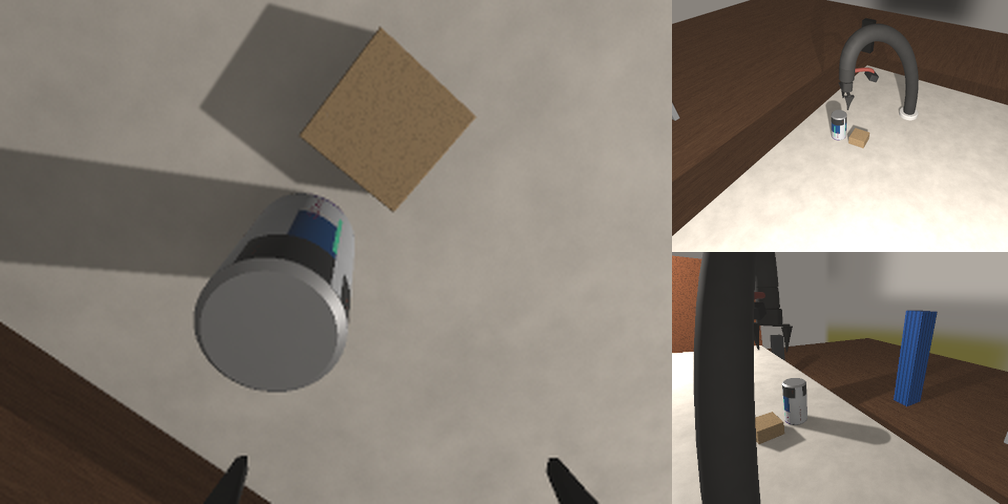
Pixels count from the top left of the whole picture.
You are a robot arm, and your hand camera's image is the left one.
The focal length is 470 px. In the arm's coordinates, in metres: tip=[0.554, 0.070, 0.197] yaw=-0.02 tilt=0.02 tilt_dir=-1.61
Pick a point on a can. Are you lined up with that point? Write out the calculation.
Can: at (281, 296)
Spot straight below the gripper: (380, 224)
Error right in the image: about -0.044 m
Error up in the image: about 0.004 m
Image right, in the arm's axes = (cos(yaw), sin(yaw)) = (cos(-0.02), sin(-0.02)) = (1.000, -0.020)
Image up, in the arm's axes = (-sin(yaw), cos(yaw)) = (0.020, 1.000)
Move = error right * image right + error up * image up = -0.044 * (1.000, -0.020) + 0.004 * (0.020, 1.000) = (-0.044, 0.005) m
Goal = tip + move = (0.554, 0.070) + (-0.044, 0.005) = (0.510, 0.075) m
Length of the move = sqrt((-0.044)^2 + 0.005^2) = 0.044 m
Lined up (within 0.02 m)? 0.044 >= 0.02, so no
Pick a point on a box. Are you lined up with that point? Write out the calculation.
Box: at (386, 121)
Spot straight below the gripper: (380, 224)
Error right in the image: about 0.000 m
Error up in the image: about 0.068 m
Image right, in the arm's axes = (cos(yaw), sin(yaw)) = (cos(-0.02), sin(-0.02)) = (1.000, -0.020)
Image up, in the arm's axes = (-sin(yaw), cos(yaw)) = (0.020, 1.000)
Move = error right * image right + error up * image up = 0.000 * (1.000, -0.020) + 0.068 * (0.020, 1.000) = (0.001, 0.068) m
Goal = tip + move = (0.554, 0.070) + (0.001, 0.068) = (0.555, 0.138) m
Length of the move = sqrt(0.001^2 + 0.068^2) = 0.068 m
Lined up (within 0.02 m)? 0.068 >= 0.02, so no
